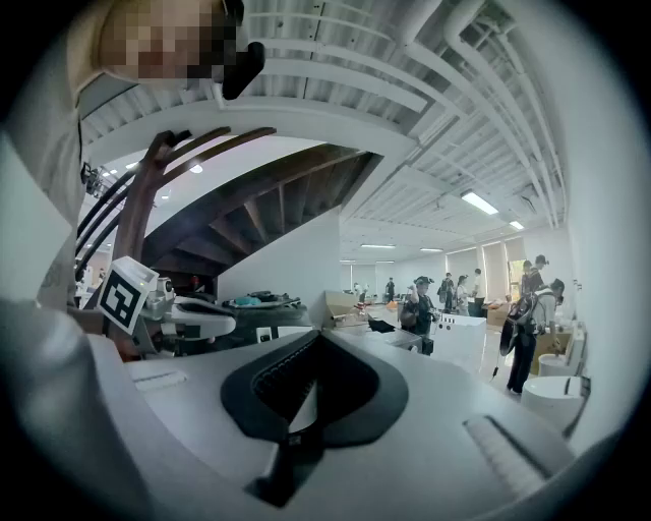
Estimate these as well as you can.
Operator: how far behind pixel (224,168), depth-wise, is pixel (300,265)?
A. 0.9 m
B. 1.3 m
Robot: B. 1.3 m
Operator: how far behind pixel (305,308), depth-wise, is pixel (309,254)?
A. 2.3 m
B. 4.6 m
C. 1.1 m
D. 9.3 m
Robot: C. 1.1 m
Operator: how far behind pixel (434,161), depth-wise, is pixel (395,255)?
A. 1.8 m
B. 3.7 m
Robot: B. 3.7 m
